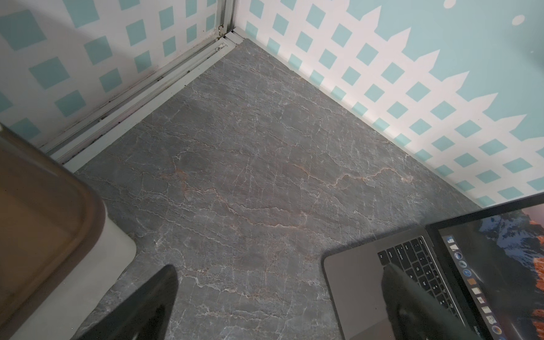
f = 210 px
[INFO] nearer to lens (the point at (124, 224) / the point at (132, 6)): the point at (124, 224)
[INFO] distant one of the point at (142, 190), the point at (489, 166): the point at (489, 166)
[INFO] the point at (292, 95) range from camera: 39.9 centimeters
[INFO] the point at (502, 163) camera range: 40.3 centimeters
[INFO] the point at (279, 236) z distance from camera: 28.0 centimeters
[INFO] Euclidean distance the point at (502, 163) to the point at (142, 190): 63.8 centimeters
